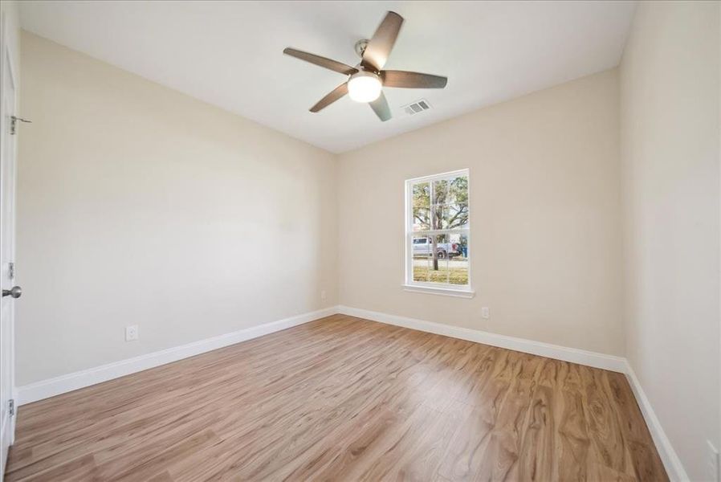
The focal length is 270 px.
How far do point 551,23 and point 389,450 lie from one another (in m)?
3.01

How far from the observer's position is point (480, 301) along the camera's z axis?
3100mm

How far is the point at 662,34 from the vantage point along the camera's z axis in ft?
4.52

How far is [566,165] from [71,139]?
4.38m

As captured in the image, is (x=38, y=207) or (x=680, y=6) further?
(x=38, y=207)

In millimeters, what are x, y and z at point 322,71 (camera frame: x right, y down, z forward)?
(-343, -1529, 2400)

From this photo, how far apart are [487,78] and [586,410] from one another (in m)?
2.82

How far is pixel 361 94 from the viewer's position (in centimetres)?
206

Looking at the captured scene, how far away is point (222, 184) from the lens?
122 inches

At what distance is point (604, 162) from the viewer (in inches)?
95.2

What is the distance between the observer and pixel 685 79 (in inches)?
45.4

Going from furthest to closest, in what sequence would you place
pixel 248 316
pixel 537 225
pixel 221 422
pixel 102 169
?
1. pixel 248 316
2. pixel 537 225
3. pixel 102 169
4. pixel 221 422

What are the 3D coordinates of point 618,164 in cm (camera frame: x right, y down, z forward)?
(229, -68, 237)

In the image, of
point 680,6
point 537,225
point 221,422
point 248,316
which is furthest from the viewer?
point 248,316

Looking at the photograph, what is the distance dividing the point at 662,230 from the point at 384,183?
117 inches

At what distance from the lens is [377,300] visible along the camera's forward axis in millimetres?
4070

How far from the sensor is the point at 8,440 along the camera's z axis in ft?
4.77

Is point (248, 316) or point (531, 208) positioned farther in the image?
point (248, 316)

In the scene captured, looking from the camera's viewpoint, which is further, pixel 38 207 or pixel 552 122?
pixel 552 122

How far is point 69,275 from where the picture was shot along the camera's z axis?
84.4 inches

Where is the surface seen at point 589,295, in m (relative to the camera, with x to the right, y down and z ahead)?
(2.13, 0.50, 2.48)

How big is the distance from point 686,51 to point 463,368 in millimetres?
2427

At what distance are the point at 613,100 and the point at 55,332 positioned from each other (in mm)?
5051
